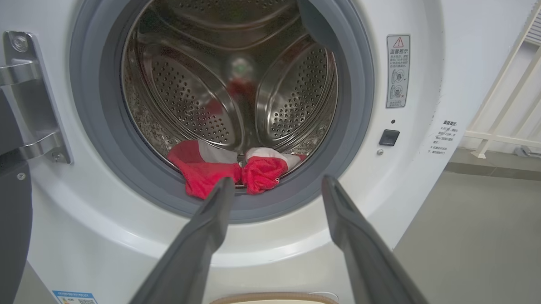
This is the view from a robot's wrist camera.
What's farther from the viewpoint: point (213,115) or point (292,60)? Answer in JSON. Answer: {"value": "point (213,115)"}
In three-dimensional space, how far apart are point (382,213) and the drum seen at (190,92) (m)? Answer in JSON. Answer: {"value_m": 0.557}
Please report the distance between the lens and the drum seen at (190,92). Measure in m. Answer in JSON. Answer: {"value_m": 0.626}
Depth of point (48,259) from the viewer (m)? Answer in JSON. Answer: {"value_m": 0.325}
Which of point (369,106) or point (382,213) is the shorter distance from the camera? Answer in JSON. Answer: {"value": "point (369,106)"}
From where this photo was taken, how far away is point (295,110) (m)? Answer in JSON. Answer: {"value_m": 0.653}
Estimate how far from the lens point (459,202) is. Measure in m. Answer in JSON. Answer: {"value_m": 1.074}
